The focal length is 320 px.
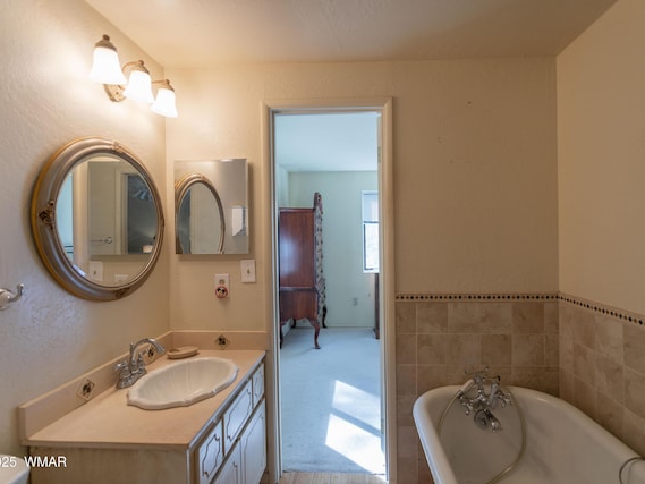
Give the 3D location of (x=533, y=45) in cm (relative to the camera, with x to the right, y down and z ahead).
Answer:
(105, -98, 152)

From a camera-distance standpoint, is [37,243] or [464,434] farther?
[464,434]

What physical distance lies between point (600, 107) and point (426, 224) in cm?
89

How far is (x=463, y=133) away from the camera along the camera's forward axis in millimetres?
1644

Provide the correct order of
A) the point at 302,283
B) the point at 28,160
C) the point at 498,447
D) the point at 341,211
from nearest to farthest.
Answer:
the point at 28,160, the point at 498,447, the point at 302,283, the point at 341,211

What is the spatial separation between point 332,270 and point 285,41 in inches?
135

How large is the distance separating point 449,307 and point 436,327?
0.40ft

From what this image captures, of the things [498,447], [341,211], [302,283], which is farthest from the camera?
[341,211]

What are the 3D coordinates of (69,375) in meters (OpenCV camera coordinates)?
(-0.94, 0.50, 1.23)

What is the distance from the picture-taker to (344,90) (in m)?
1.70

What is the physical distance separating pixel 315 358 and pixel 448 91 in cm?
294

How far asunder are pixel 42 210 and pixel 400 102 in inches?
63.3

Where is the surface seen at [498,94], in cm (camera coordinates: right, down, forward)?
(93, -78, 163)

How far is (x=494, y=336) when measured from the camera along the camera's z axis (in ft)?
5.35

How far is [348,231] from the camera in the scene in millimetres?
4638

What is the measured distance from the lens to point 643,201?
1.12 m

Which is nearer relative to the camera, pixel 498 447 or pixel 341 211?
pixel 498 447

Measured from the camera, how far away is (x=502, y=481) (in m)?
1.45

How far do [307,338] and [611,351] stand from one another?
3.38m

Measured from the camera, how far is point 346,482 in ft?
5.79

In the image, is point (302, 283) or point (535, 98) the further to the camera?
point (302, 283)

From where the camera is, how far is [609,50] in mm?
1272

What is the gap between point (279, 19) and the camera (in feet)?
4.57
